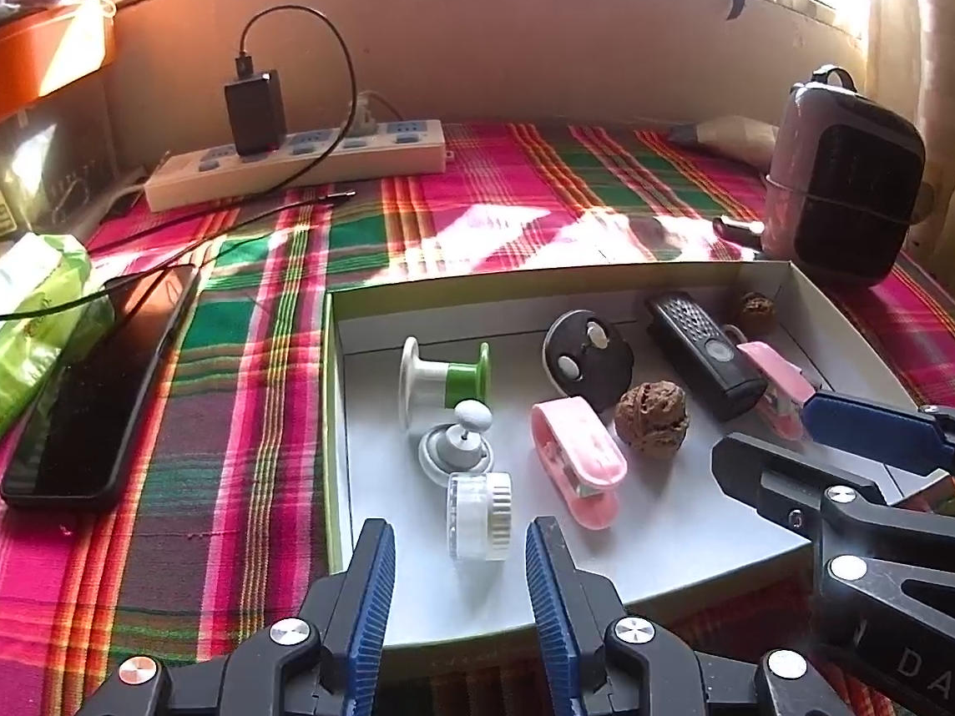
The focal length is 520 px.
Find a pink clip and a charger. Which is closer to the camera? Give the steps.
Pink clip: at (582, 458), depth ≈ 16.0 cm
Charger: at (257, 118), depth ≈ 34.4 cm
Compare the depths: 16.0 < 34.4
Closer to the camera: pink clip
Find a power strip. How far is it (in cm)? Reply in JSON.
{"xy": [396, 148], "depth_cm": 35.9}
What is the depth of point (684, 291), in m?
0.23
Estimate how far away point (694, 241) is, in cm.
30.9
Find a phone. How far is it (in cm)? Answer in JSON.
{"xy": [76, 442], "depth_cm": 18.3}
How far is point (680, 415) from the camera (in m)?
0.17
